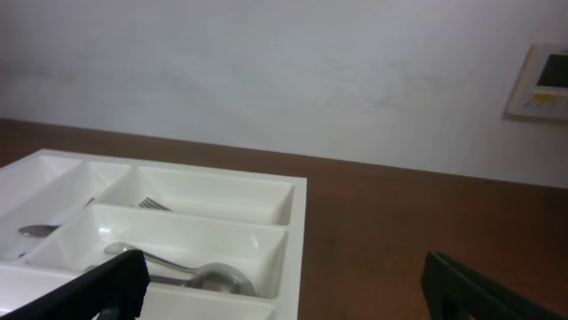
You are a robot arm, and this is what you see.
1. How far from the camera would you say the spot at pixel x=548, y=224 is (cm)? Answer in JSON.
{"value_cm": 46.5}
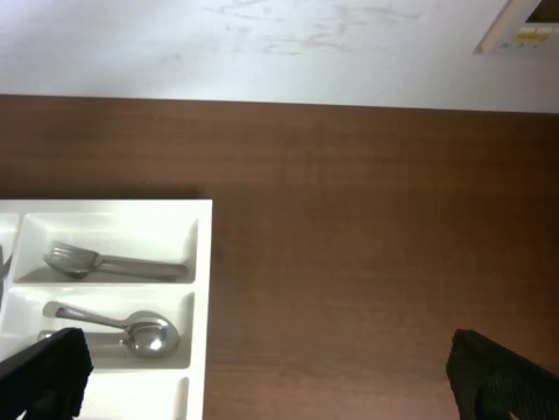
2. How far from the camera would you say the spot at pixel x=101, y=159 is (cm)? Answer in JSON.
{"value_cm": 59.4}
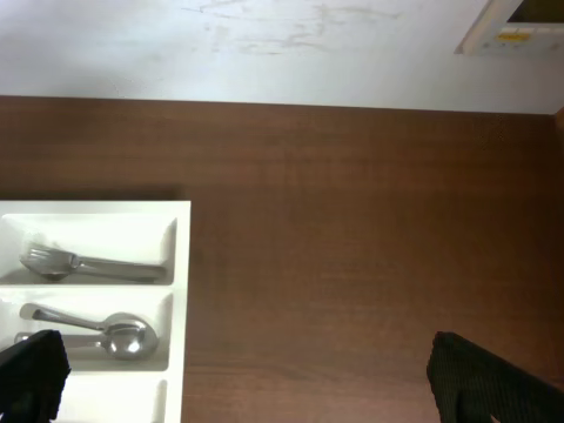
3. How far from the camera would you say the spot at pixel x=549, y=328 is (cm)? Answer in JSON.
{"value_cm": 56.0}
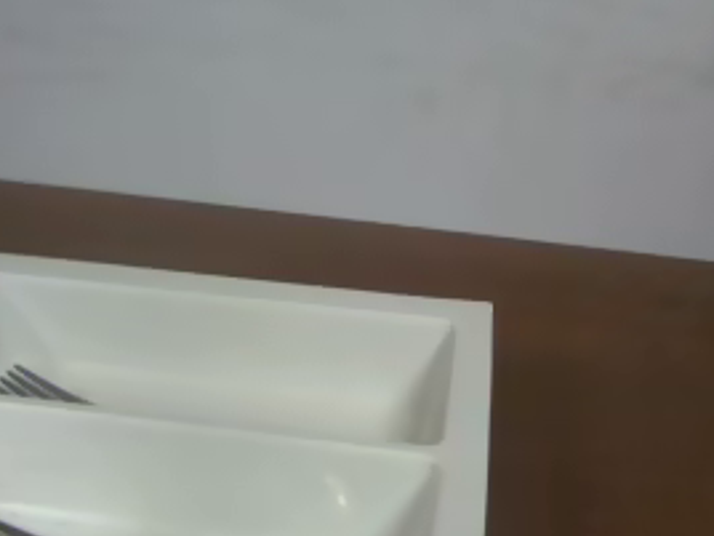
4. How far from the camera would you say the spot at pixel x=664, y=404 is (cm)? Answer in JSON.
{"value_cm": 45.6}
